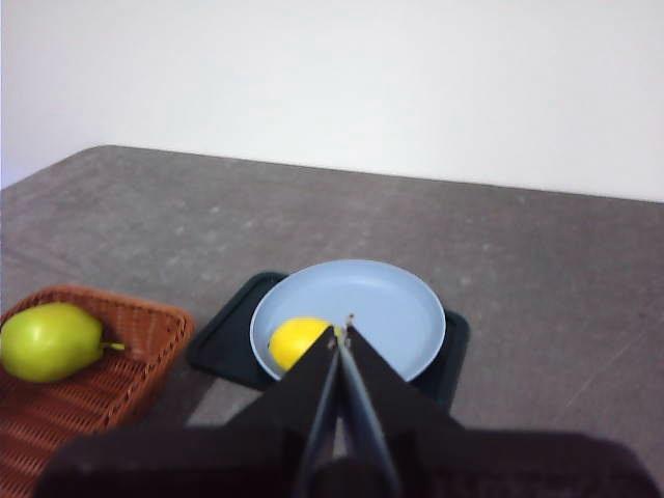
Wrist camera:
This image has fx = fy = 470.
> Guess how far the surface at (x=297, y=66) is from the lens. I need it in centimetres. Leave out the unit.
78.2
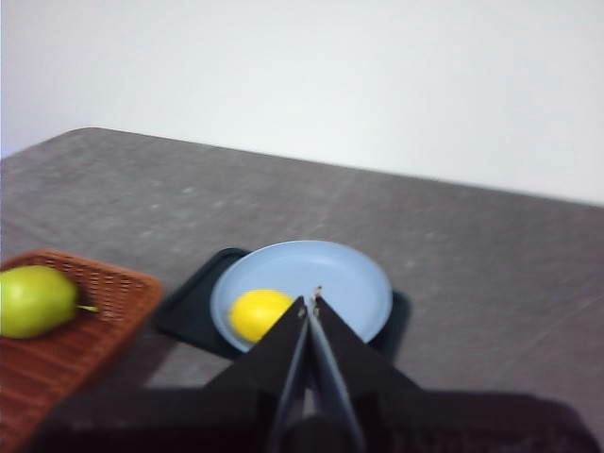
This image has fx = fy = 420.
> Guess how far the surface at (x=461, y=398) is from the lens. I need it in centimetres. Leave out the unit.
5.7
